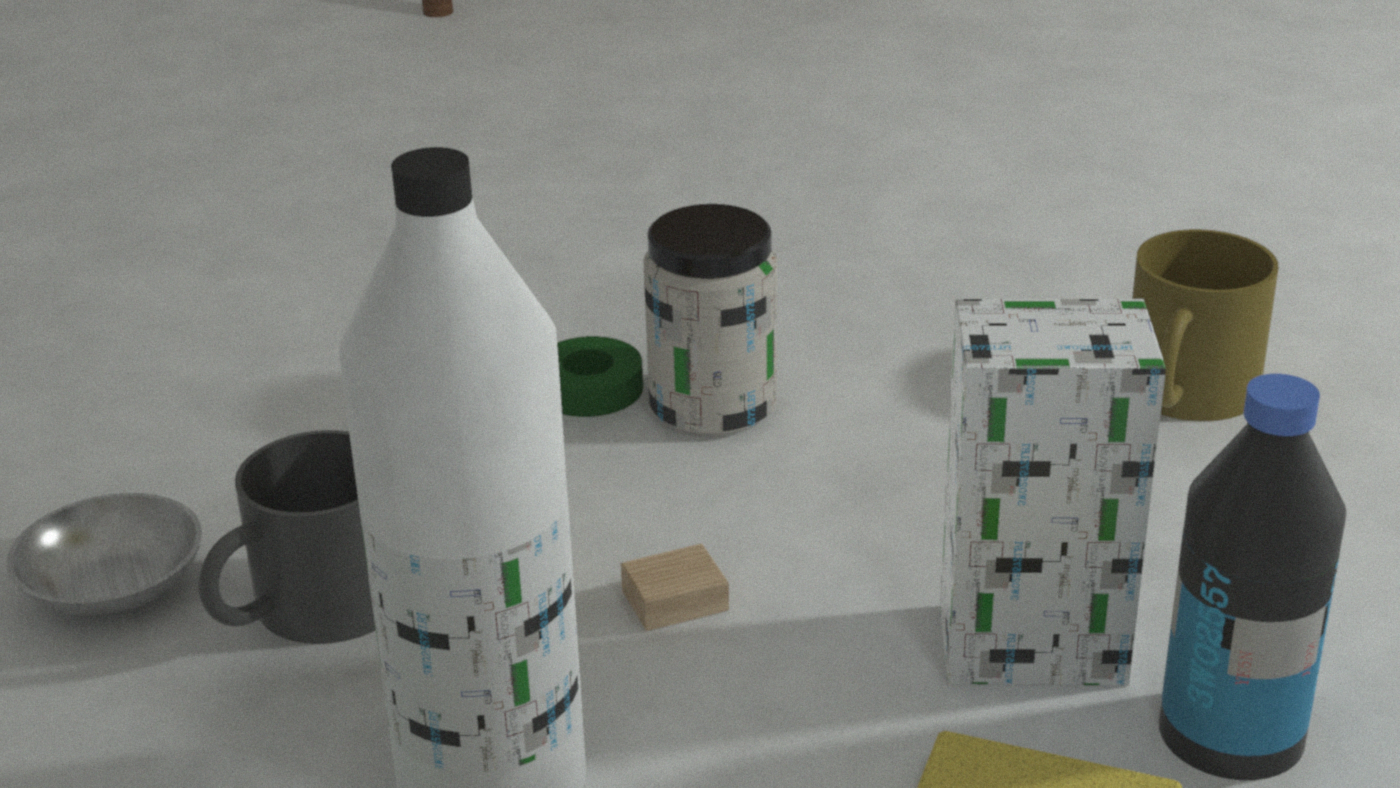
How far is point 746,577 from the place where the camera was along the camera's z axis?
41.02 inches

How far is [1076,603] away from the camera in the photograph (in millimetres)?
933

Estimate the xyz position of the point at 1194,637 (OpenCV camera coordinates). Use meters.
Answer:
(0.222, 0.109, 0.877)

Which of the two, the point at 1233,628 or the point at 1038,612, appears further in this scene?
the point at 1038,612

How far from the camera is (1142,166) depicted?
4.852 ft

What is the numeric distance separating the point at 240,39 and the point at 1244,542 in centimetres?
118.6

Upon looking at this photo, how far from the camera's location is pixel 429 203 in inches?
29.38

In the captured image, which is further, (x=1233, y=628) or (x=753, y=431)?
(x=753, y=431)

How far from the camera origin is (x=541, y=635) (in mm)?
834

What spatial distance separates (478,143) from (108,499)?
1.820ft

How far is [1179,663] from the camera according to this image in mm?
893

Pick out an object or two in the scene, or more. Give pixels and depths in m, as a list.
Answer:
- mug (297,549): 0.971 m
- box (1048,489): 0.901 m

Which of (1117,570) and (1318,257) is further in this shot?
(1318,257)

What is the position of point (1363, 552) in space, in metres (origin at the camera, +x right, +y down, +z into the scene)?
(0.356, 0.085, 1.049)

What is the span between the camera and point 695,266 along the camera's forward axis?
110.3 centimetres

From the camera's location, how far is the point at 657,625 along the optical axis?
100.4 centimetres

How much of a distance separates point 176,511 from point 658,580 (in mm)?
272

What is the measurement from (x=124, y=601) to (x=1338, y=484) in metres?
0.665
